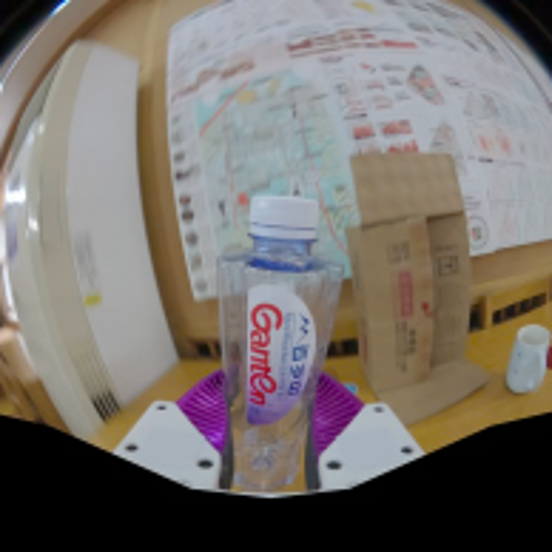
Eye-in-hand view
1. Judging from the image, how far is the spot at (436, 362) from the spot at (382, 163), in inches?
About 15.5 in, straight-line.
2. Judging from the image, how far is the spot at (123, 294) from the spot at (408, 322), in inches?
About 24.3 in, straight-line.
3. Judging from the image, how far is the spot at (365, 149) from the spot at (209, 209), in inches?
About 16.8 in, straight-line.
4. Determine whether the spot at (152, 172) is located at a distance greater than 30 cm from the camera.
Yes.
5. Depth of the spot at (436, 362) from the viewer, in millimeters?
Looks like 405 mm.
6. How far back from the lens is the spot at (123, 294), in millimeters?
535 mm from the camera.
